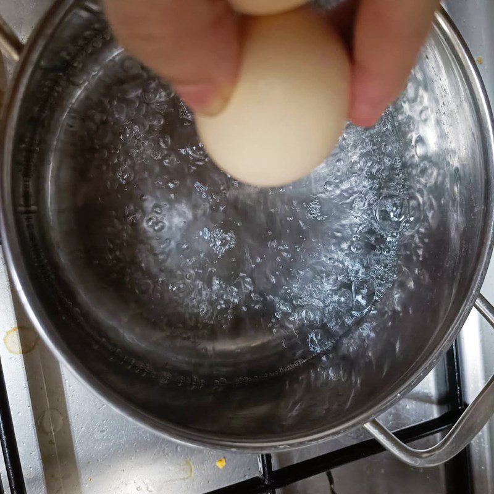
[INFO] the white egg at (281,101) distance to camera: 20.0 centimetres
